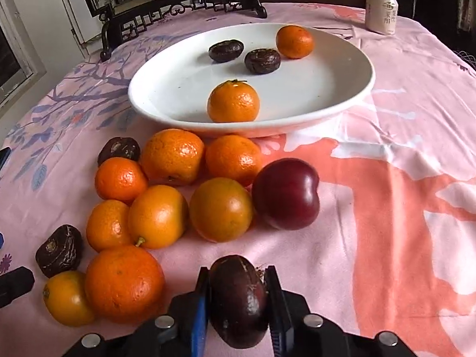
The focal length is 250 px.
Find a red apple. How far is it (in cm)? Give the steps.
Position in the image: (286, 194)
Endpoints: (285, 158), (285, 229)
Size in the image = 229 - 158 = 71 px
Physical size ≈ 3.8 cm
Depth = focal length * physical size / size in the image = 250 * 3.8 / 71 = 13.4 cm
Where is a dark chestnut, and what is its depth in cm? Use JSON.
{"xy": [239, 301], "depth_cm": 9.0}
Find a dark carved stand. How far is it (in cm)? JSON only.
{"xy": [178, 7], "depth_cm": 43.3}
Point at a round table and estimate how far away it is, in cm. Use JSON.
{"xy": [426, 149], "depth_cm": 16.2}
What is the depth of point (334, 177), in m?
0.163
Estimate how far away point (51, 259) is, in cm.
13.6
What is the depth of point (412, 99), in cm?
20.0
